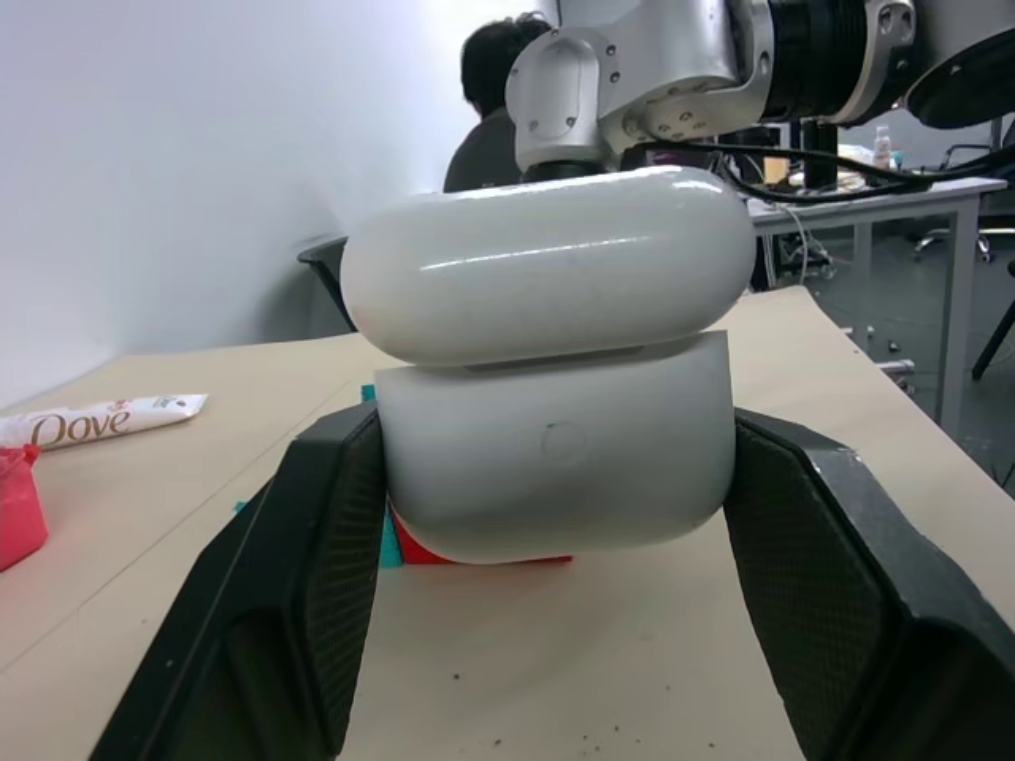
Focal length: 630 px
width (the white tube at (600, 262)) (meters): 0.023
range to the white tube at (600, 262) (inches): 3.0
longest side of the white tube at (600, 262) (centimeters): 5.4
